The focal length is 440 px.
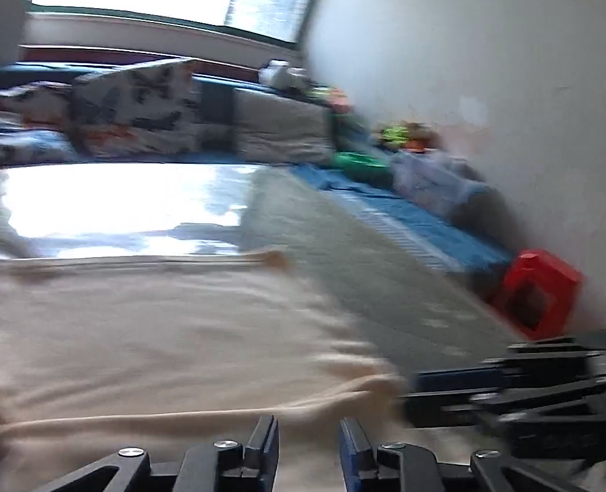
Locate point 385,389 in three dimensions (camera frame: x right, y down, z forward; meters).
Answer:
(0.055, 0.094, 0.272)

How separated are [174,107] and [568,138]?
1885mm

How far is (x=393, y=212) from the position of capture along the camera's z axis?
193.0cm

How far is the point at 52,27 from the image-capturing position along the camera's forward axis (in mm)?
2048

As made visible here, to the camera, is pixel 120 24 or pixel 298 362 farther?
pixel 120 24

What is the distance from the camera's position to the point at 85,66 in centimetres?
182.1

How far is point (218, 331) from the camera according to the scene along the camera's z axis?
31.1 cm

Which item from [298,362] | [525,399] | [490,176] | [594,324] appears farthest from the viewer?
[490,176]

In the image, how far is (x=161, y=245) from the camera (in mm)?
420

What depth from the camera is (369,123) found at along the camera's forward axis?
275.9 centimetres

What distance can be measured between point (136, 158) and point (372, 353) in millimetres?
1807

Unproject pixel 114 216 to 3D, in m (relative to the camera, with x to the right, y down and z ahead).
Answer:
(-0.211, -0.040, 0.456)

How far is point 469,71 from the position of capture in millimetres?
2166

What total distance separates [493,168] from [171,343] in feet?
7.165

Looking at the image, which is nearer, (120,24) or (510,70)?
(510,70)

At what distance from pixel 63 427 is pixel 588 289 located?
2.135m

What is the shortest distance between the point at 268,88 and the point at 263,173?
1.905 metres

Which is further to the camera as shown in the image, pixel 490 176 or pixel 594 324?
pixel 490 176

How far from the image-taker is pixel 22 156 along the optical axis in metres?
1.390

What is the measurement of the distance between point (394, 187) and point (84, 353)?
2190 millimetres

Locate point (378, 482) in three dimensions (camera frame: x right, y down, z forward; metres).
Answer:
(0.019, 0.058, 0.094)

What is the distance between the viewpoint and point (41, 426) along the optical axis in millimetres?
178

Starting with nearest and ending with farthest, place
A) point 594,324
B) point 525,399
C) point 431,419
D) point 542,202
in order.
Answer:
point 525,399 < point 431,419 < point 594,324 < point 542,202
